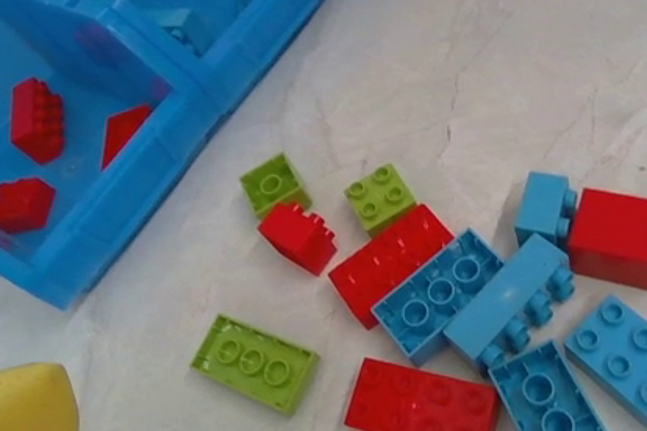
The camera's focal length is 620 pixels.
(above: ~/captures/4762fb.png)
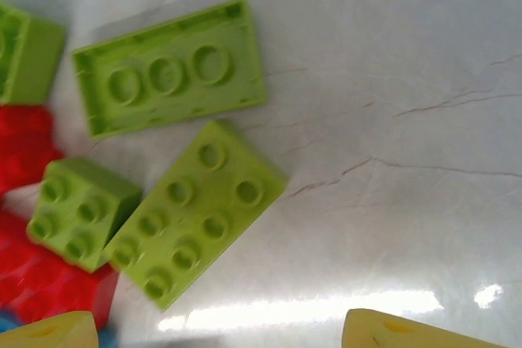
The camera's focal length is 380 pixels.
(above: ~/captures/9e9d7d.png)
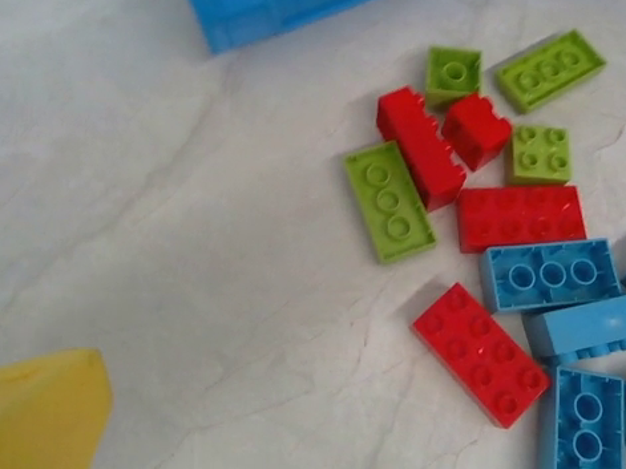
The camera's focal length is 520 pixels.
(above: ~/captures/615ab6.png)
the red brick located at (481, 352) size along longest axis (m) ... 0.06
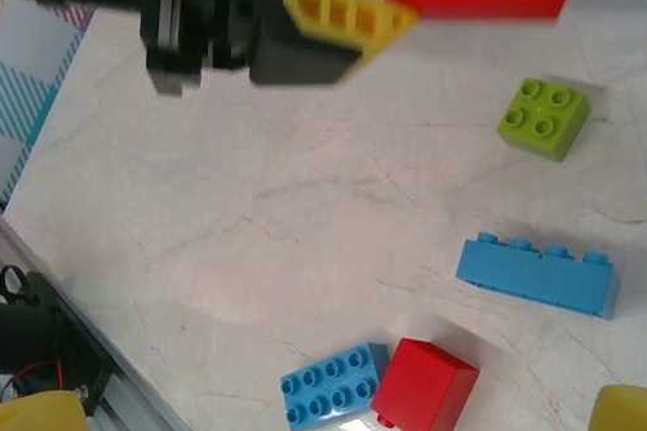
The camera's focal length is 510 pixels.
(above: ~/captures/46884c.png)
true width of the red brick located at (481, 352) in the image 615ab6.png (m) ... 0.03
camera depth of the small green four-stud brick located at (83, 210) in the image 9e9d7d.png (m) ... 0.13
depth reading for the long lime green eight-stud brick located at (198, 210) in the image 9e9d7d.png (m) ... 0.12
